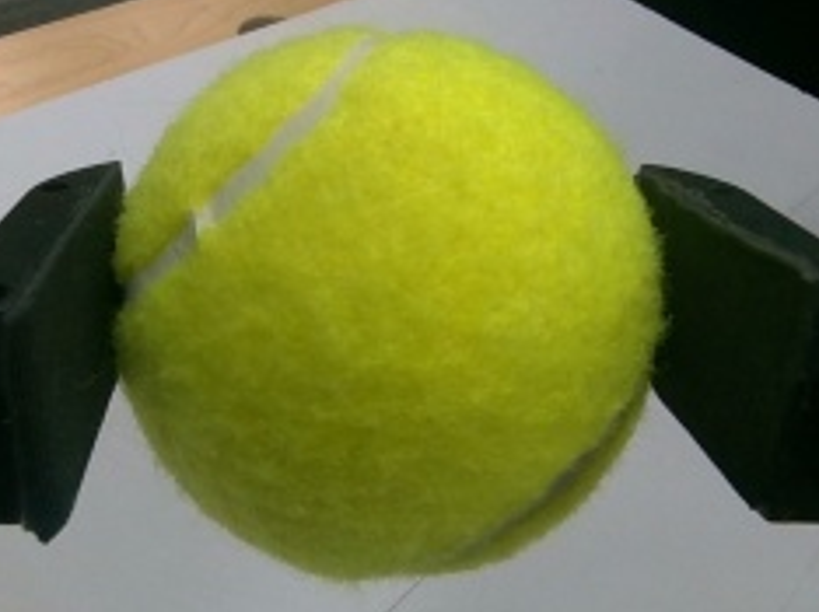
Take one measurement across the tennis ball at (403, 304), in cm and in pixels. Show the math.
True span ≈ 6.6 cm
Opposite edges: (124, 304), (663, 304)
Apparent span = 663 - 124 = 539 px
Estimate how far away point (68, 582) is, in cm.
23.6
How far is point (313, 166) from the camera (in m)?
0.08
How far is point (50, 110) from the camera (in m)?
0.40
